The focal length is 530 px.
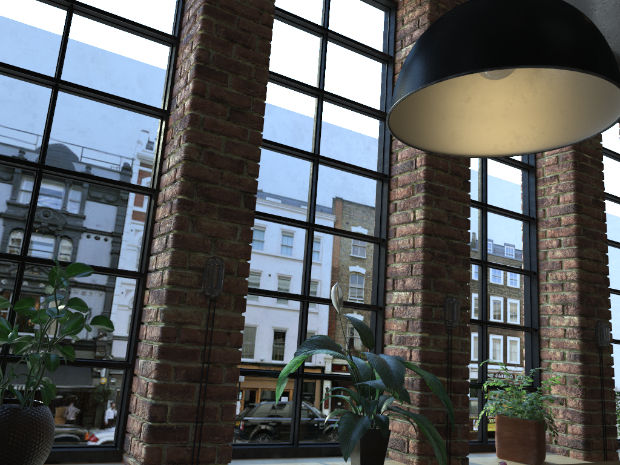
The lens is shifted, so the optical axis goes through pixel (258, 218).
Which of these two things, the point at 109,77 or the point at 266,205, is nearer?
the point at 109,77

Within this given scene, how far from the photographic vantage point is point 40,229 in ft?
6.40

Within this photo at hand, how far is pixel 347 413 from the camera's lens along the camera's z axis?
2.13 meters

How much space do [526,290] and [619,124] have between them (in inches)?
71.8

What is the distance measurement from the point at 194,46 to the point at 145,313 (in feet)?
3.45

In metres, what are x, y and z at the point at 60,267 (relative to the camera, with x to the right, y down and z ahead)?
(-0.59, 0.15, 1.58)

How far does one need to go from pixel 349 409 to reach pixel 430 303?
623mm

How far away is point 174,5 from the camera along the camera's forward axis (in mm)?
2356

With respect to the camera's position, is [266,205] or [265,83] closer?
[265,83]

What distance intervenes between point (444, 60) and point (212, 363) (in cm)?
126

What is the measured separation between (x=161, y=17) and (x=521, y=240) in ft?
8.17

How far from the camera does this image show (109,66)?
217 centimetres

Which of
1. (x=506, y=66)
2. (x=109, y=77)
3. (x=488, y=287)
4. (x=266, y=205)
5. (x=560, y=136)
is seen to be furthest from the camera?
(x=488, y=287)

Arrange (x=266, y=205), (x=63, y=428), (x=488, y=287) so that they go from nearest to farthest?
(x=63, y=428) → (x=266, y=205) → (x=488, y=287)

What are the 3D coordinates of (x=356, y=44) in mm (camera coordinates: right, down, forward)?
(511, -921, 2822)

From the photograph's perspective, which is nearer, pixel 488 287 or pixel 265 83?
pixel 265 83

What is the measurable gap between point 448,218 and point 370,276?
47cm

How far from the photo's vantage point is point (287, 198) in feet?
8.20

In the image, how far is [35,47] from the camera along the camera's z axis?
2.04 metres

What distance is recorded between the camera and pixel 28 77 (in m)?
2.00

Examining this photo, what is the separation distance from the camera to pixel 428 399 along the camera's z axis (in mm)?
2358

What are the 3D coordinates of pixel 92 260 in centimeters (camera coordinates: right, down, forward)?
(-63, 16, 203)

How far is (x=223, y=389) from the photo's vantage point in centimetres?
189
